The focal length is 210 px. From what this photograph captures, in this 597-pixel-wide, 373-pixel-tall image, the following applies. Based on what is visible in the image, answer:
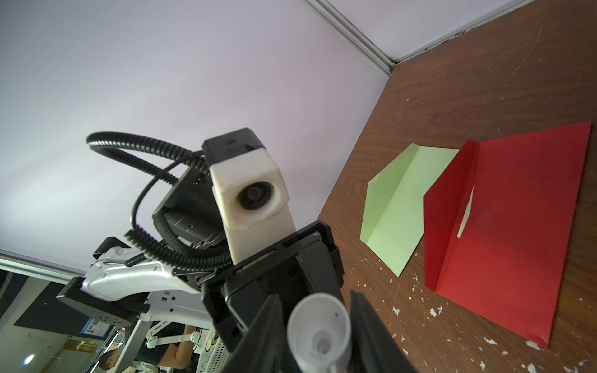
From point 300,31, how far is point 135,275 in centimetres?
70.1

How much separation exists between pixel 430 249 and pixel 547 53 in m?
0.319

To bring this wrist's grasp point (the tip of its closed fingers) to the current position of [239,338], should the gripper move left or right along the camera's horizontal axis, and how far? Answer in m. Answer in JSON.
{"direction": "left", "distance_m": 0.024}

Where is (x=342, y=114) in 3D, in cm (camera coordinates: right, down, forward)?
(12.5, -23.9, 72.5)

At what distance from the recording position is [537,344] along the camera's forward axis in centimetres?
20.1

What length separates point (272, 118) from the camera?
0.669 meters

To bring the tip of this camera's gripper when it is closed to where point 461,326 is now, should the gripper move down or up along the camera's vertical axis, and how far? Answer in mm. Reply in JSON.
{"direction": "down", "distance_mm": 115}

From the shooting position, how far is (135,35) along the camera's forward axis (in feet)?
1.729

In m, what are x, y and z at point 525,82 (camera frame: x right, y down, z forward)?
(0.334, -0.152, 0.315)

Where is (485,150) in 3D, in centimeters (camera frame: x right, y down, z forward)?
(28.6, -5.6, 33.3)

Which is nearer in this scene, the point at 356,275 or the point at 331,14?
the point at 356,275

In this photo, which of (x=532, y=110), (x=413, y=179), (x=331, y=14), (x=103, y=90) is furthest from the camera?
(x=331, y=14)

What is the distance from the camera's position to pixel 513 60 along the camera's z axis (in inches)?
13.72

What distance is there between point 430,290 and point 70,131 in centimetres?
87.6

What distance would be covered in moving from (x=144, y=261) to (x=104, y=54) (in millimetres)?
544

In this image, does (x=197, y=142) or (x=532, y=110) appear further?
(x=197, y=142)

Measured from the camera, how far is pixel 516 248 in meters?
0.250

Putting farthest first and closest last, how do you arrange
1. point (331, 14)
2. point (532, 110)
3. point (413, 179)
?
point (331, 14), point (413, 179), point (532, 110)

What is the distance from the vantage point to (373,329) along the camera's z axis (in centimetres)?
6.8

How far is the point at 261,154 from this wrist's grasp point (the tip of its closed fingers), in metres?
0.076

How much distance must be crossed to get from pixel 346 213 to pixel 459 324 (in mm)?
375

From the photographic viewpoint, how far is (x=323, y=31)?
654 millimetres

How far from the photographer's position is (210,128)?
2.064ft

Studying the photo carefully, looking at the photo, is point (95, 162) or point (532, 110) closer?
point (532, 110)

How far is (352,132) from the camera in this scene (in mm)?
746

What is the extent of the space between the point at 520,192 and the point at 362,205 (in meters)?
0.325

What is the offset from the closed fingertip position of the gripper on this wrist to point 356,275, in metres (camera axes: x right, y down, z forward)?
(0.111, 0.136, 0.379)
